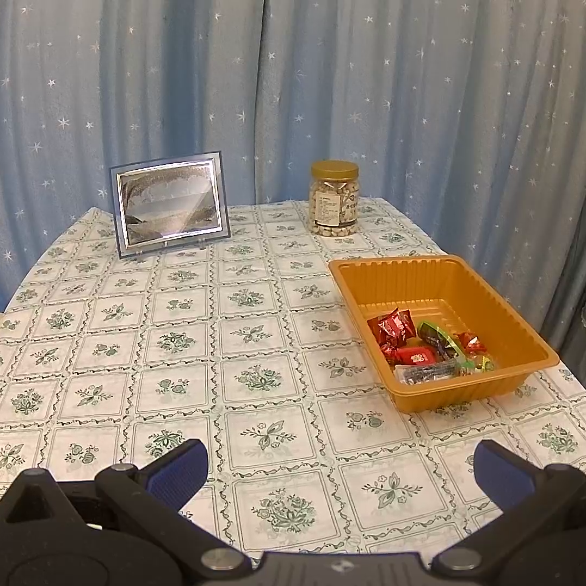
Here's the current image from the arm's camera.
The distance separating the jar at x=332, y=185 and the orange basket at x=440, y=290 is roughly 0.302 meters.
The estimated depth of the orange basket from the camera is 0.617 meters.
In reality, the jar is 0.094 meters wide.
